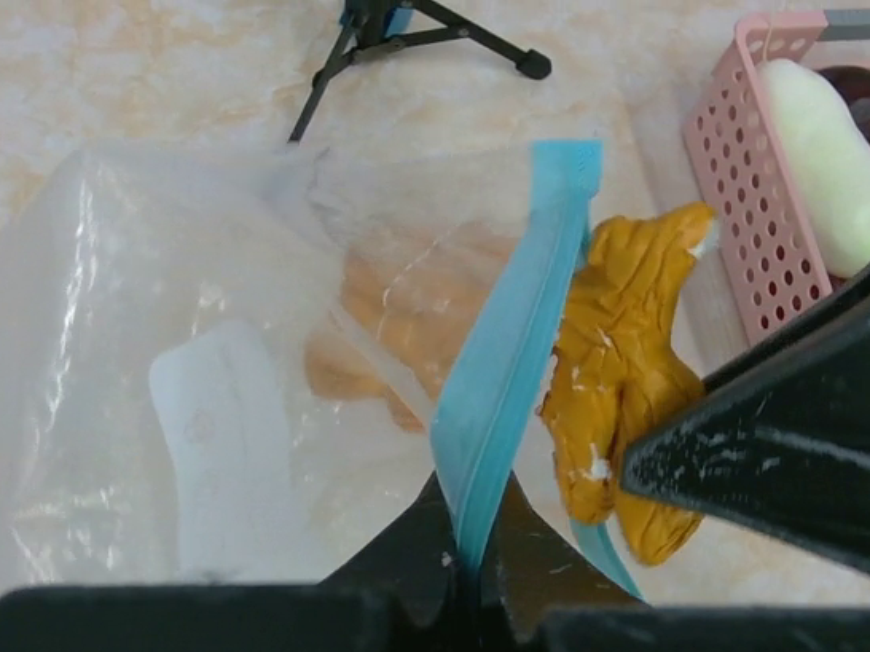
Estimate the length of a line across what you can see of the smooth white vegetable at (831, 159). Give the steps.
Physical size ≈ 4.3 cm
Endpoints: (791, 176), (868, 145)
Size in the image = √((868 - 791)² + (176 - 145)²) = 83 px
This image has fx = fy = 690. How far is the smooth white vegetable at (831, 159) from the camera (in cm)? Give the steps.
Distance from the camera = focal length · physical size / size in the image = 690 · 4.3 / 83 = 35.7 cm
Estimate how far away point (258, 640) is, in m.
0.033
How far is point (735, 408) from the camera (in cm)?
15.4
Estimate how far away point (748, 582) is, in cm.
38.2
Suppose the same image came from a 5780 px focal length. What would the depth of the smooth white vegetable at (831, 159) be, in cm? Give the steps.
Distance from the camera = focal length · physical size / size in the image = 5780 · 4.3 / 83 = 299.4 cm
